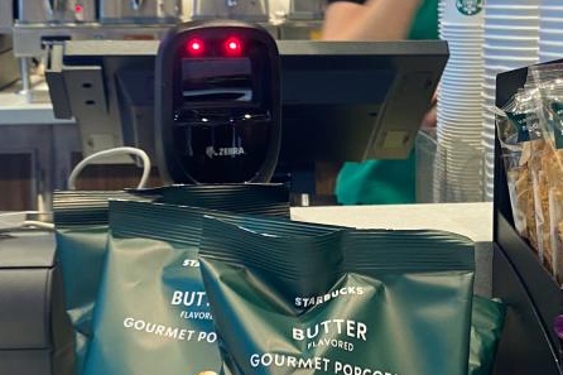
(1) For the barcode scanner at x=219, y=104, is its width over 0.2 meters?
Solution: no
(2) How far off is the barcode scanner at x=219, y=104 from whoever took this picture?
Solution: Looks like 1.25 meters.
